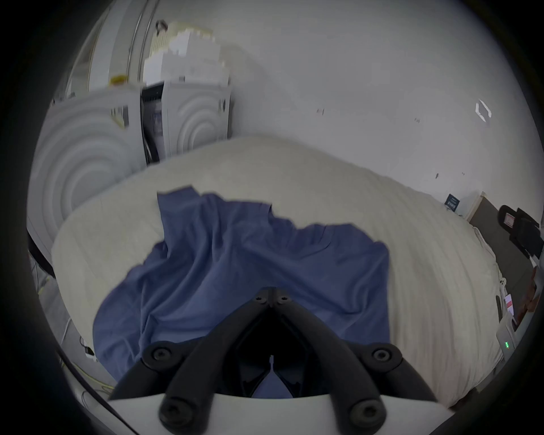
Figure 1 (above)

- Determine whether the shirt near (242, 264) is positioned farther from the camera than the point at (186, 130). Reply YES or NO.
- NO
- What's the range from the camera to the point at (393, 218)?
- Roughly 16.0 in.
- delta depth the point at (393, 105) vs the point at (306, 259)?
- 16.0 in.
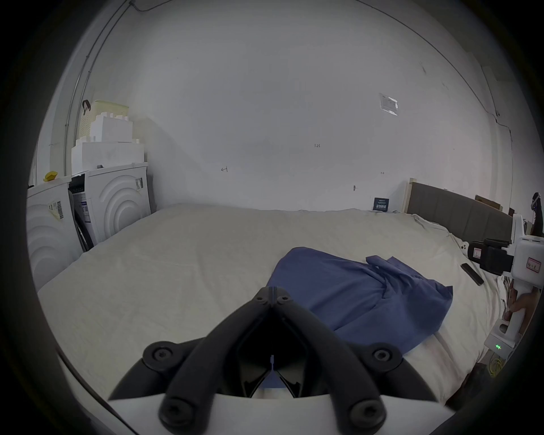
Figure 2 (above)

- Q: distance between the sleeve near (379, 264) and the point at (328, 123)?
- It's about 39.0 in.
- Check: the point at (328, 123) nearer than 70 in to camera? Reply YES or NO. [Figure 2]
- YES
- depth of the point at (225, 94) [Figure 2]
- 34.2 in from the camera.
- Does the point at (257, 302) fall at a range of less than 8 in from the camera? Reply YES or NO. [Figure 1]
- YES
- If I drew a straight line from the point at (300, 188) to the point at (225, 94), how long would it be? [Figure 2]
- I get 34.0 in.
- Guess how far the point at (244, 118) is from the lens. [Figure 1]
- Roughly 39.8 in from the viewpoint.
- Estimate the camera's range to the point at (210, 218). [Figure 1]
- 10.6 in from the camera.
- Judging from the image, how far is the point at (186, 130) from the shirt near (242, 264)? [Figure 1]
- Looks like 29.1 in.
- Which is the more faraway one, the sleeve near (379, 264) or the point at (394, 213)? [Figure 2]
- That would be the point at (394, 213).
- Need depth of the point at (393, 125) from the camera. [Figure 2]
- The depth is 38.2 in.
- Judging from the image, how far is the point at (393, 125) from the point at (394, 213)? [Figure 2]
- It's about 29.9 in.
